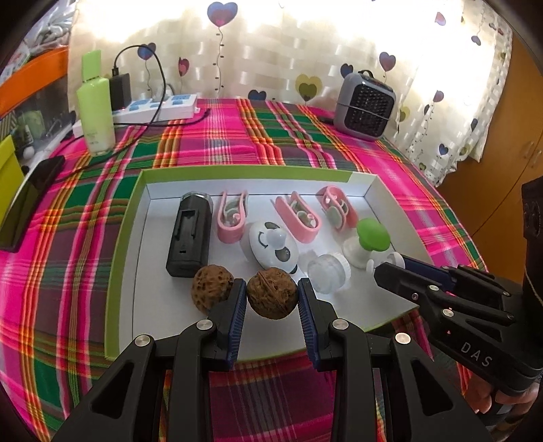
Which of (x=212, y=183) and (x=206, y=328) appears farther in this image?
(x=212, y=183)

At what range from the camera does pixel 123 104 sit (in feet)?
0.82

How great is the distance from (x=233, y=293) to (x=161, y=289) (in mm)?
63

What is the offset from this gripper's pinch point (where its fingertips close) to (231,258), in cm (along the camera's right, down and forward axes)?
(-3.0, -1.5, 2.3)

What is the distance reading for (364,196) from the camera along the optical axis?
0.761 feet

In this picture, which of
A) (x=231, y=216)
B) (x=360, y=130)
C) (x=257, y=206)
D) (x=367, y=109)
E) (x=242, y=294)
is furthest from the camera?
(x=360, y=130)

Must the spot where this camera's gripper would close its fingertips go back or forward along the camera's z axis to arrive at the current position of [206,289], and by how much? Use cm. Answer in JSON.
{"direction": "back", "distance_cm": 2.2}

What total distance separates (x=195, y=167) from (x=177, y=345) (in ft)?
0.45

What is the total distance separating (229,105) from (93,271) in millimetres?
377

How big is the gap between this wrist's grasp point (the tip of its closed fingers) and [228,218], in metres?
0.06

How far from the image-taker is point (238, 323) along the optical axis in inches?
3.42

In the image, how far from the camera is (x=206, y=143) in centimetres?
24.7

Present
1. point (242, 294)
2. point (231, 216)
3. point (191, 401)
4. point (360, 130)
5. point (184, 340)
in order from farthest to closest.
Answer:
point (360, 130) > point (231, 216) > point (242, 294) > point (184, 340) > point (191, 401)

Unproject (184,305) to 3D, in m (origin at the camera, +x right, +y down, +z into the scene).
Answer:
(-0.058, 0.049, 0.125)

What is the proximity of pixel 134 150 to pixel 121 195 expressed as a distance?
91 millimetres

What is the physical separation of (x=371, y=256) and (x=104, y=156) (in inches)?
13.48

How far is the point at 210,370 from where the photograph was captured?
0.213 feet

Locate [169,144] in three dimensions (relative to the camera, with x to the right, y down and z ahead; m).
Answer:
(-0.134, -0.114, 0.234)

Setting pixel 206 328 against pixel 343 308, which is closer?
pixel 206 328

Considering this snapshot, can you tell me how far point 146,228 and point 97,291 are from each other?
0.07 meters

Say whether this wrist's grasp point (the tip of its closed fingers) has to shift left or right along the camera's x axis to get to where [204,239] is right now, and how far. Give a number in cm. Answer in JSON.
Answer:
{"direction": "left", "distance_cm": 4.6}

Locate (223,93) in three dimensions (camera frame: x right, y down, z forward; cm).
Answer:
(-10.9, -31.8, 39.8)

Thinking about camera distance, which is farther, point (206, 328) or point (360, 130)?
point (360, 130)

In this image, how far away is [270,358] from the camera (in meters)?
0.12

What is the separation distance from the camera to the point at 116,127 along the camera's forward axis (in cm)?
25.4

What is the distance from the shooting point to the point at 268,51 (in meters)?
0.34

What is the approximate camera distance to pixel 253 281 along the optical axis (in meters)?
0.11
